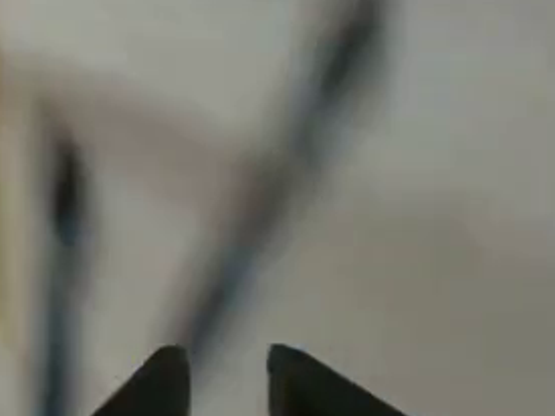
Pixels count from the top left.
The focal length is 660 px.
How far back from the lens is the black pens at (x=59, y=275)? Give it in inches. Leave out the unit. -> 8.1
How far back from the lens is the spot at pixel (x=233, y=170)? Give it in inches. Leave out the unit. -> 7.3
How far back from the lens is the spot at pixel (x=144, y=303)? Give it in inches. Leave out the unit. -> 7.9
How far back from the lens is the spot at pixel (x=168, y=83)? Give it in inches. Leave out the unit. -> 7.3
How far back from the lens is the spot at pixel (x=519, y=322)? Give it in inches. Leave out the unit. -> 6.6
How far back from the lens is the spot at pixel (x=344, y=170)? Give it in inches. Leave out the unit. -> 6.9
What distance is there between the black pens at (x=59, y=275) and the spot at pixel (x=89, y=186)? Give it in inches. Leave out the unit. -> 1.3
